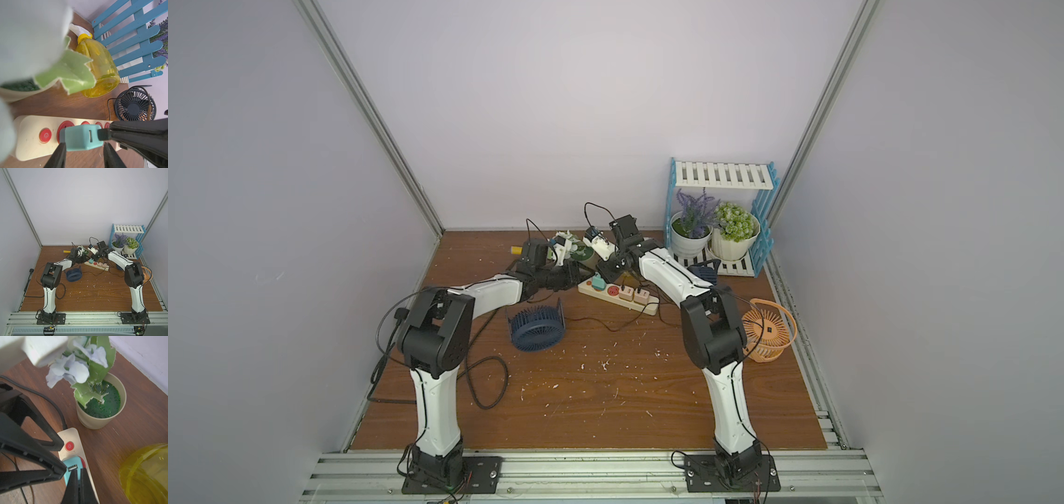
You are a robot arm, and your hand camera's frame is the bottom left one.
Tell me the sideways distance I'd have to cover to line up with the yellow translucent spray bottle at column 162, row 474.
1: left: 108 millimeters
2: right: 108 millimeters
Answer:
2
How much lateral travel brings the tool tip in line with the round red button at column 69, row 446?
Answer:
Left: 11 millimeters
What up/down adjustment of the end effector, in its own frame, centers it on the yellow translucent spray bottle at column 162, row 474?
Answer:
Down: 19 millimeters
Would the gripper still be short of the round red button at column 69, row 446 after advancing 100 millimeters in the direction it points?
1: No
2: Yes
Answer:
1
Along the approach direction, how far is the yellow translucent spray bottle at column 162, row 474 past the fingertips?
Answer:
14 millimeters
